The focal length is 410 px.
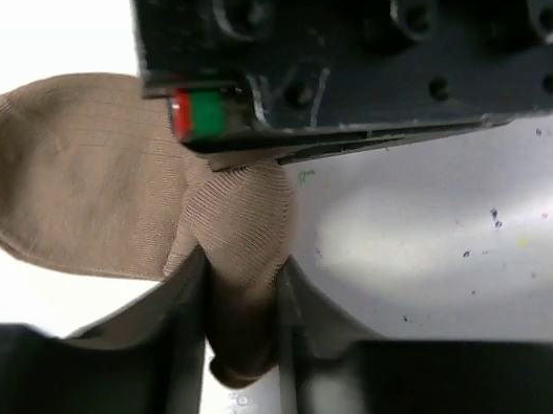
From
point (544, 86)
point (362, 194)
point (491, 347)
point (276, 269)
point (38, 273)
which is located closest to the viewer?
point (491, 347)

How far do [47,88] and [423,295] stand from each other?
6.66 inches

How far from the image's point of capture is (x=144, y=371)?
0.195ft

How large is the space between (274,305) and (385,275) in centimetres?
4.5

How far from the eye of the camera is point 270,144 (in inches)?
2.67

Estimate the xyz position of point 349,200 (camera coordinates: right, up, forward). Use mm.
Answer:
(27, 2, 154)

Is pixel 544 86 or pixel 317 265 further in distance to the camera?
pixel 317 265

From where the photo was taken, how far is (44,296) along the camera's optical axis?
17.4 cm

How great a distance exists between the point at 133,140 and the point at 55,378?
0.14m

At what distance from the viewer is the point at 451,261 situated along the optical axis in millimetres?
146

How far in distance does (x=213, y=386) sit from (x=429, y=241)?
98 millimetres

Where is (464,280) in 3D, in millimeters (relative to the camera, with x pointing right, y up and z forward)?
(65, -26, 145)

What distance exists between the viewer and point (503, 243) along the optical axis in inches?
5.66

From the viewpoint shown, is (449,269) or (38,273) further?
(38,273)

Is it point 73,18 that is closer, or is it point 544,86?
point 544,86

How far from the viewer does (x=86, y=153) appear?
17.2cm

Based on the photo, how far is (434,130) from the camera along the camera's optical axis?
0.228ft

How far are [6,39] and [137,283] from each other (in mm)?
136

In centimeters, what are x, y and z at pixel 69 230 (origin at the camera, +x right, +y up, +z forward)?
(-8.8, -1.0, 17.1)

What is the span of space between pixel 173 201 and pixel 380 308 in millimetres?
89

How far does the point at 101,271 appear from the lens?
0.17 meters

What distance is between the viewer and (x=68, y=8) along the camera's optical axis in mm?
186

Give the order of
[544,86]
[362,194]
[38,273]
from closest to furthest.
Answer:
[544,86], [362,194], [38,273]
